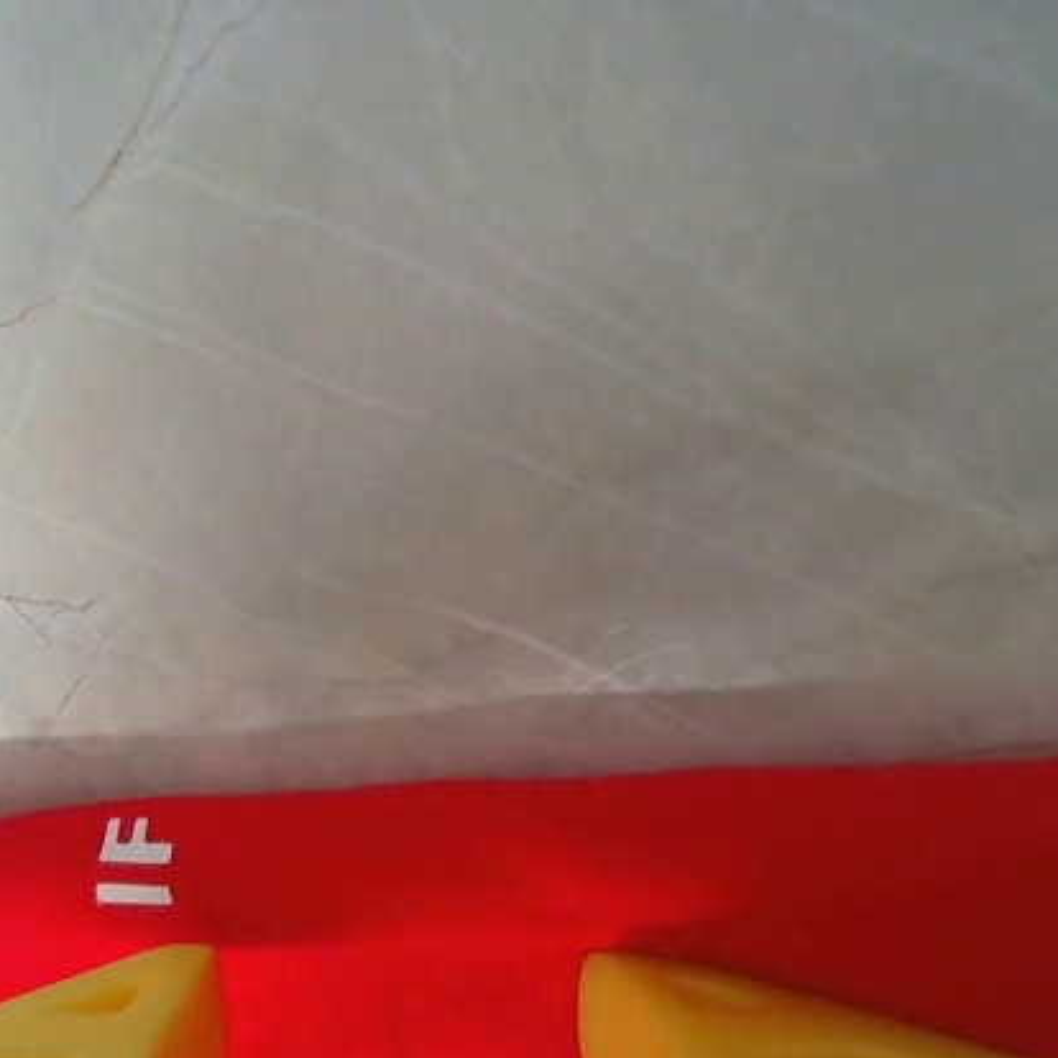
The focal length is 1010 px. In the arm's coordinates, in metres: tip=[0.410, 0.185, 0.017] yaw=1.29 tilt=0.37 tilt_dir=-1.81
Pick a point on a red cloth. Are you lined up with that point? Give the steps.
Red cloth: pixel (1013, 905)
Going straight down, the gripper lands at: (408, 995)
Offset right in the image ≈ 0.044 m
Offset up in the image ≈ 0.023 m
Image right, in the arm's axes = (cos(yaw), sin(yaw)) = (cos(1.29), sin(1.29)) = (0.277, 0.961)
Image up, in the arm's axes = (-sin(yaw), cos(yaw)) = (-0.961, 0.277)
Move = offset right · image right + offset up · image up = 0.044 · (0.277, 0.961) + 0.023 · (-0.961, 0.277) = (-0.010, 0.049) m
Goal = tip + move = (0.410, 0.185) + (-0.010, 0.049) = (0.400, 0.234) m
Length of the move = √((-0.010)² + 0.049²) = 0.050 m
Lined up (within 0.02 m)? 0.050 ≥ 0.02, so no
